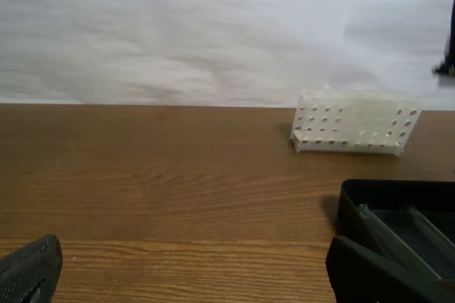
TCP-closest the rack at (354,124) or the tray at (400,220):
the tray
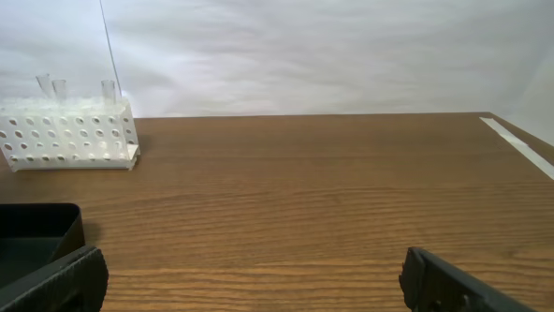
TCP-closest the tray at (2,248) or the rack at (63,136):
the tray
